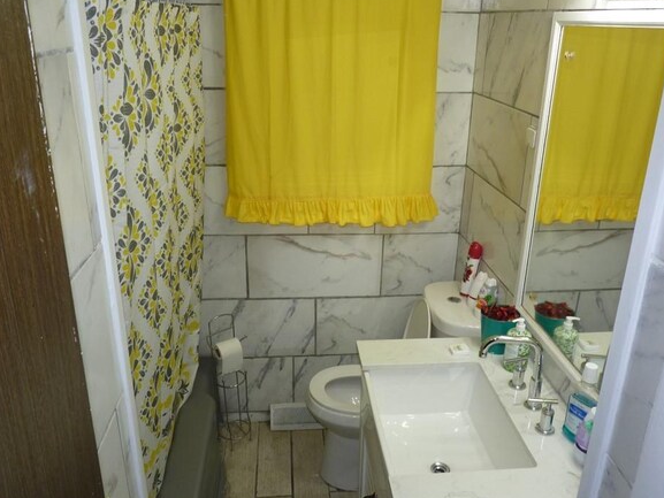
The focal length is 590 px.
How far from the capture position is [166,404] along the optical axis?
6.67 feet

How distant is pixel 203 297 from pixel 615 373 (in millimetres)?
2328

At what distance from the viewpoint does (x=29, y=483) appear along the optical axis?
69 cm

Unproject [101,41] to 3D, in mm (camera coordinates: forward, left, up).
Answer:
(1348, 518, 466)

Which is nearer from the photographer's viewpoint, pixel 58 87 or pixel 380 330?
pixel 58 87

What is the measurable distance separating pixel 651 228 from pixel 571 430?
114cm

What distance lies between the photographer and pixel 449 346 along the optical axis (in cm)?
211

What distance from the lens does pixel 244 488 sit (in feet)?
9.06

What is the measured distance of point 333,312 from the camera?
9.71ft

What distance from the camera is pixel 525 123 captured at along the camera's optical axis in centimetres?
207

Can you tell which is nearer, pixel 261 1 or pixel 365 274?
pixel 261 1

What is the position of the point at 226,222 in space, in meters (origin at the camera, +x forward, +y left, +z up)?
(2.74, 0.49, 0.12)

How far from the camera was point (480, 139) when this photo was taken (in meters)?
2.56

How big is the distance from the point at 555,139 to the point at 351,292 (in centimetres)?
134

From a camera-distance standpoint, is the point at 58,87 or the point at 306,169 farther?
the point at 306,169

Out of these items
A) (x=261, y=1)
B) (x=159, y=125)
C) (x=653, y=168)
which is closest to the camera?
(x=653, y=168)

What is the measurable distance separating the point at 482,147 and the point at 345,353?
4.07 feet

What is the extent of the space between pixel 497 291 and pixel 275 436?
4.77ft

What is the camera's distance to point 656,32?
4.64 feet

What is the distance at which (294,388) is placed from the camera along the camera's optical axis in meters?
3.11

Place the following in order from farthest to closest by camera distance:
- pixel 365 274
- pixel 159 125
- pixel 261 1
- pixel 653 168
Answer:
pixel 365 274, pixel 261 1, pixel 159 125, pixel 653 168

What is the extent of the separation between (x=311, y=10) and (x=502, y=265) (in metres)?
1.25

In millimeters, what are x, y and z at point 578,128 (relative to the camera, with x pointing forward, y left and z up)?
(1778, -741, 363)
